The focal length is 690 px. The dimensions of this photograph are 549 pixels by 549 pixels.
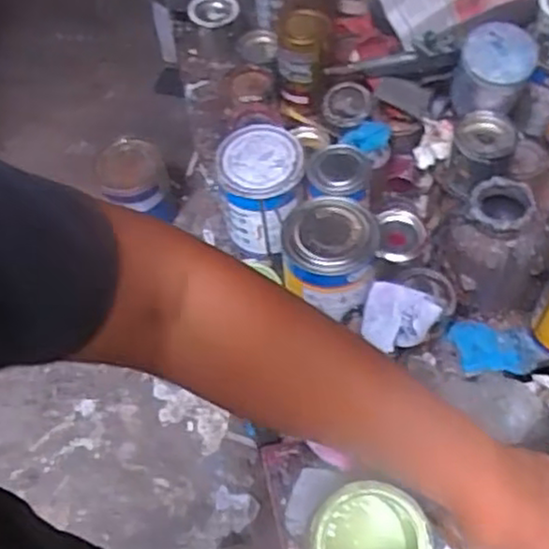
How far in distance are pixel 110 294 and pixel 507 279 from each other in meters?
0.505

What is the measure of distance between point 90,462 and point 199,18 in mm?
928

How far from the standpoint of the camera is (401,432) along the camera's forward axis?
1.444 feet

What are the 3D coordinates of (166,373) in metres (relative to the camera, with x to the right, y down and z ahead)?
(-0.062, 0.057, 0.404)

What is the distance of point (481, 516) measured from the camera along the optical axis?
46.8 centimetres

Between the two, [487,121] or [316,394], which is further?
[487,121]

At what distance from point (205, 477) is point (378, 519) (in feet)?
2.689

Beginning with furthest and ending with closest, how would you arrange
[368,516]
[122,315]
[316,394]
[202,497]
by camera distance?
[202,497] > [368,516] > [316,394] > [122,315]

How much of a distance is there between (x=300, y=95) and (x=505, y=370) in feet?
1.495

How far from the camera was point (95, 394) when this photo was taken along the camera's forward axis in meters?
1.552

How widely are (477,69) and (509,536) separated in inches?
19.03

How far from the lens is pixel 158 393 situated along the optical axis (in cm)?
155.5

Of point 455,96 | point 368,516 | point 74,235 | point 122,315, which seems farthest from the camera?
point 455,96

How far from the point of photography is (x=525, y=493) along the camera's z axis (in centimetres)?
46.4

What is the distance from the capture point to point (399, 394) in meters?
0.434

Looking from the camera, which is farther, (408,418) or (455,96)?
(455,96)

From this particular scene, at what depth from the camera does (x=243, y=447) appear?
1.498 meters

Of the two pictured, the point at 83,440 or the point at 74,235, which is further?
the point at 83,440

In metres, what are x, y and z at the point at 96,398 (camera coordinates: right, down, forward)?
(-0.390, 0.273, 1.547)

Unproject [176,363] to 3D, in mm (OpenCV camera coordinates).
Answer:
(-55, 50, 393)

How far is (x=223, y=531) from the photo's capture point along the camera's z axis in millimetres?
1377

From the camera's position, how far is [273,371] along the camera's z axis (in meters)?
0.401

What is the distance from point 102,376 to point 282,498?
2.920 feet
